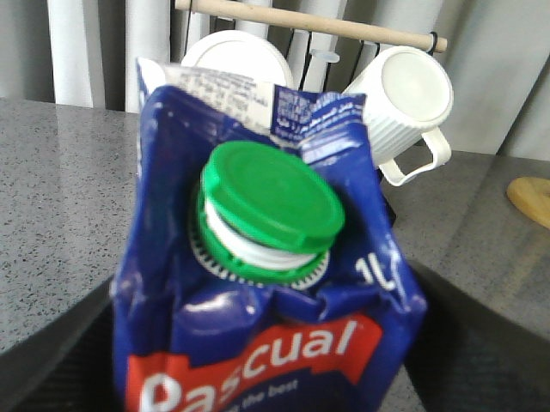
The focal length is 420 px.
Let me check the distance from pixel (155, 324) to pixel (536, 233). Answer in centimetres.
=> 54 cm
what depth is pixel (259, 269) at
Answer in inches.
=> 3 in
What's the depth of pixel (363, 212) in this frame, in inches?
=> 3 in
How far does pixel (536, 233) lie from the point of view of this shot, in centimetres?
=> 49 cm
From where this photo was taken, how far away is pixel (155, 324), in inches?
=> 2 in
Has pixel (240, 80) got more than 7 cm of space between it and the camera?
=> yes
